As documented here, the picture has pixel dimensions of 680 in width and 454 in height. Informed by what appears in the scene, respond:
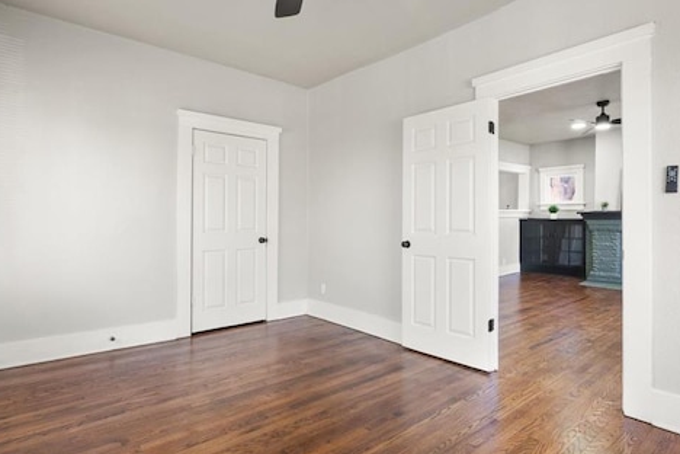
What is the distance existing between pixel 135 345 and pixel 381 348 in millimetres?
2240

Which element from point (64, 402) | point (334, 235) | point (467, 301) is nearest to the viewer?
point (64, 402)

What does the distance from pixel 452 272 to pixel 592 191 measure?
619 cm

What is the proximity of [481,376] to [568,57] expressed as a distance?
235cm

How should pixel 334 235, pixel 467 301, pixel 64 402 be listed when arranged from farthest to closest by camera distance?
pixel 334 235 → pixel 467 301 → pixel 64 402

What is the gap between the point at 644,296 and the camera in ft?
7.95

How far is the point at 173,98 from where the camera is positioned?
4109mm

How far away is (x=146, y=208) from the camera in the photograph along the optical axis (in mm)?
4003

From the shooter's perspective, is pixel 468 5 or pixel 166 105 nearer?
pixel 468 5

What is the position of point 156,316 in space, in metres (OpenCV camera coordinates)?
(-1.74, 0.83, 4.10)

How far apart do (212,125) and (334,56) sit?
4.78 ft

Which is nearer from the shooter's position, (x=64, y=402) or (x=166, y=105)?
(x=64, y=402)

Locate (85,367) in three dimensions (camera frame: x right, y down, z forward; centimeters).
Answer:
(-200, 109, 345)

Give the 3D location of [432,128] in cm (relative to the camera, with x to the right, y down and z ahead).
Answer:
(80, -86, 354)

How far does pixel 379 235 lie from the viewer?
429 centimetres

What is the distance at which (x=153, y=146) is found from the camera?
4010 millimetres

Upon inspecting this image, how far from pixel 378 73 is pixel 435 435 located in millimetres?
3303

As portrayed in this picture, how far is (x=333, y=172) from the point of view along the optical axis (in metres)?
4.81

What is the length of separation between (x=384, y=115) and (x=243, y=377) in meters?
2.71

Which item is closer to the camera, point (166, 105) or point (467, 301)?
point (467, 301)

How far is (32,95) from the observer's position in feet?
11.2

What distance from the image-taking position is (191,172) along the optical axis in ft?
13.9

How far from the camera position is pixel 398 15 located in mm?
3199
